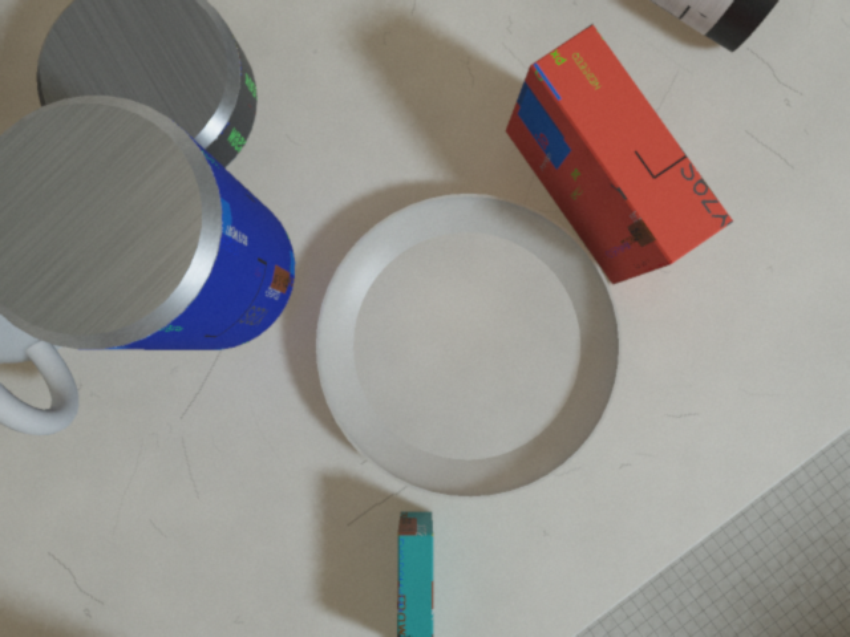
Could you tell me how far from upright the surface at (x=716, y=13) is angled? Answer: 18 degrees
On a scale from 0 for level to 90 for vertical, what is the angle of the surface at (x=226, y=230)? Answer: 89 degrees
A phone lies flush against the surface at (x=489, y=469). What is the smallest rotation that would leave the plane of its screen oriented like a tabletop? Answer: 32 degrees
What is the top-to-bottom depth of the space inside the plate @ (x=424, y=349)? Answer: 1.2 cm
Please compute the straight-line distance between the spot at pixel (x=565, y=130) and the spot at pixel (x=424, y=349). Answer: 11.1 cm
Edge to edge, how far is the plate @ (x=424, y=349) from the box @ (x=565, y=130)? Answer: 0.5 cm
